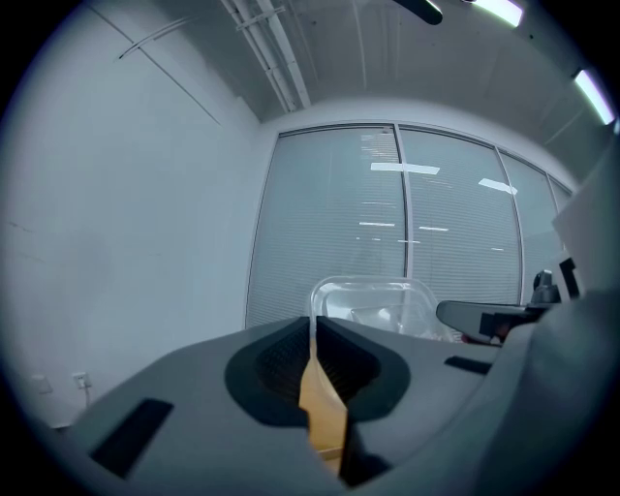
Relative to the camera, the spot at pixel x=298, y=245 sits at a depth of 92.4 cm.
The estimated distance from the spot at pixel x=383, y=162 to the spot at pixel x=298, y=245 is 83.0 cm.
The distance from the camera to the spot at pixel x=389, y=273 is 78.2 cm.
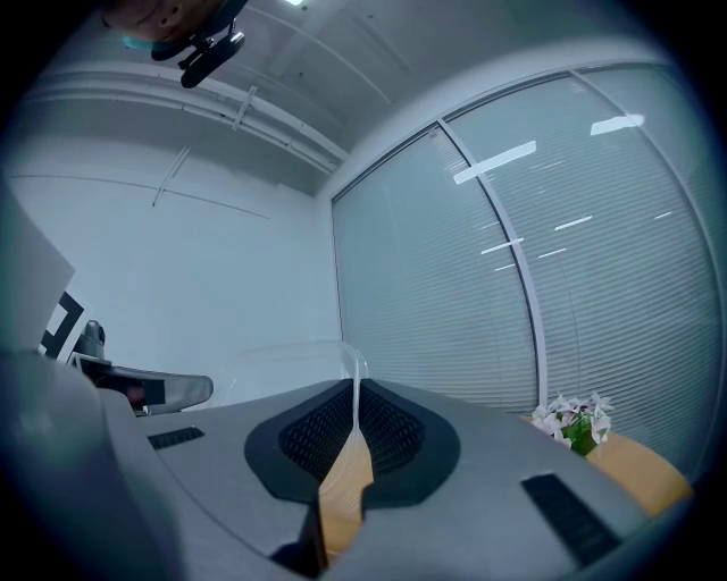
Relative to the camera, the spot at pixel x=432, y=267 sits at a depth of 77.2 cm.
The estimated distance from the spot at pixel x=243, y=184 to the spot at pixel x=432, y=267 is 146.7 cm.
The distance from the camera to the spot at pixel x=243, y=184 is 103.5 cm.
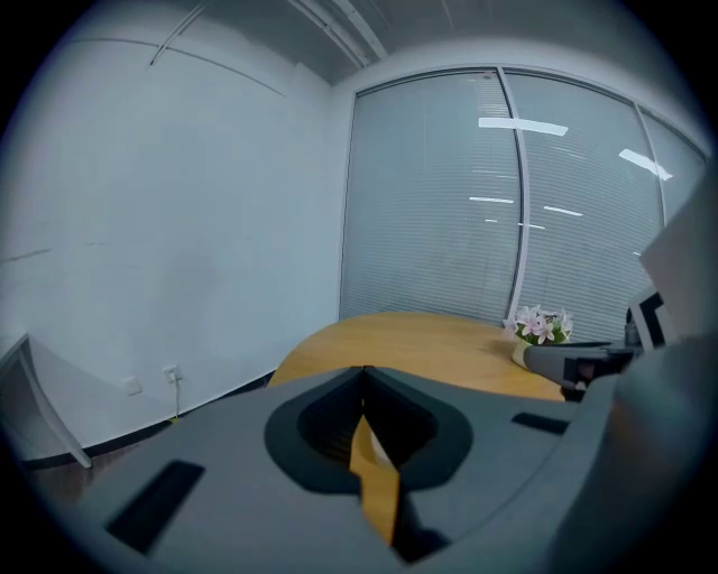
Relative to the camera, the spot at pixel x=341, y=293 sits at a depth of 116.5 cm.
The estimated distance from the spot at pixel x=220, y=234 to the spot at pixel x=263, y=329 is 57.9 cm.
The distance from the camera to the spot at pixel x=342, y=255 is 110.8 cm.
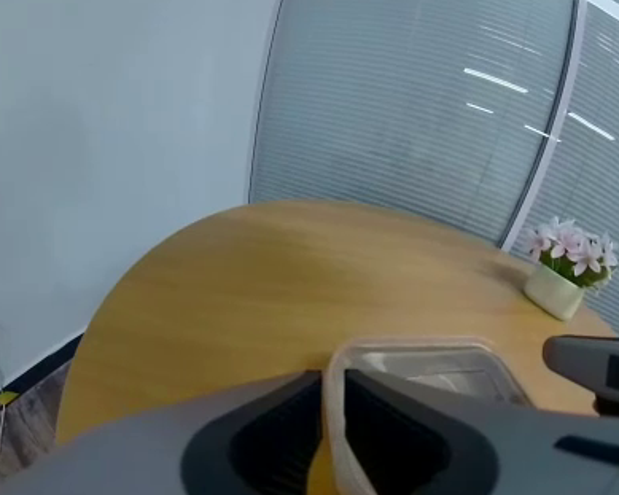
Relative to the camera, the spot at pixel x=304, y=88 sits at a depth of 77.5 cm.
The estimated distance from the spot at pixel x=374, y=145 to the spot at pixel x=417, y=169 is 16.5 cm.
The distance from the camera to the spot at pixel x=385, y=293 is 30.4 cm.
